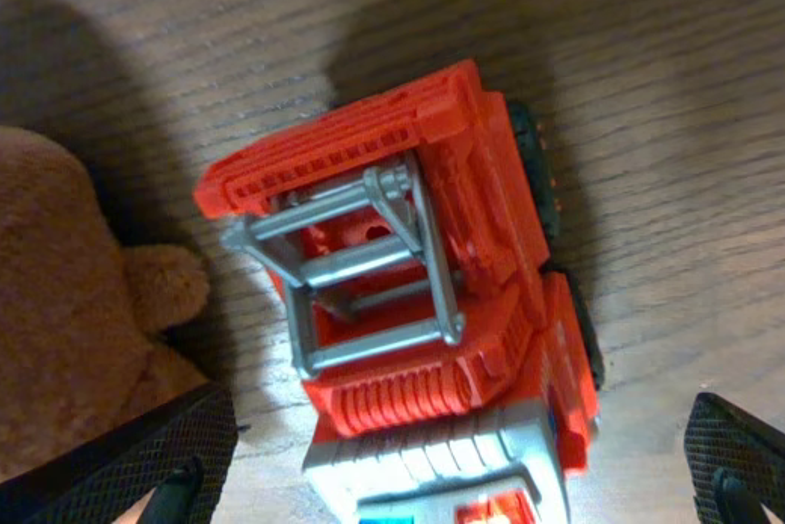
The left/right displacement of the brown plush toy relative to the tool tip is 8.6 cm to the left.
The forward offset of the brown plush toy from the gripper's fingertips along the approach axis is 2.3 cm.
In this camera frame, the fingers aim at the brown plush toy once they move up.
